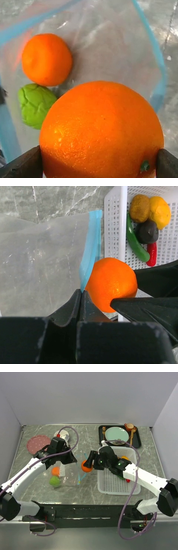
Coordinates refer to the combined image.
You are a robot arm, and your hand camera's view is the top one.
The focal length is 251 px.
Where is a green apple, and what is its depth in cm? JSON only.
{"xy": [37, 104], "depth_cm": 35.9}
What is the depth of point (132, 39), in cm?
31.2
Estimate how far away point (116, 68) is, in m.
0.331
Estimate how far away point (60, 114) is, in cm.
13.1
